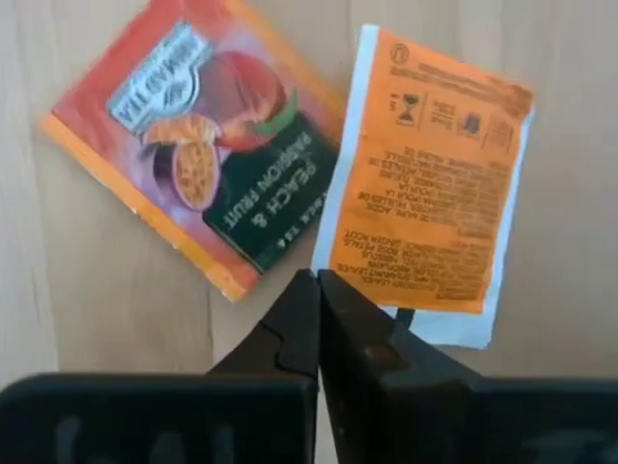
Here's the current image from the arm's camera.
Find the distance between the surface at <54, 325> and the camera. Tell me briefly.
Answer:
Close to 12.1 cm.
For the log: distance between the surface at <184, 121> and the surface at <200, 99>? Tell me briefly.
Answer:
They're about 0.8 cm apart.
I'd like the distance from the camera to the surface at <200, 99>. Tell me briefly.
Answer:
Roughly 12.2 cm from the viewpoint.
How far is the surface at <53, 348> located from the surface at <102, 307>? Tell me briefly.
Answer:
I'd say 2.0 cm.
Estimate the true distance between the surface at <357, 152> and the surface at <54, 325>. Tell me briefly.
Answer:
Around 10.4 cm, point to point.
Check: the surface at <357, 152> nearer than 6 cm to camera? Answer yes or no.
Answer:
no
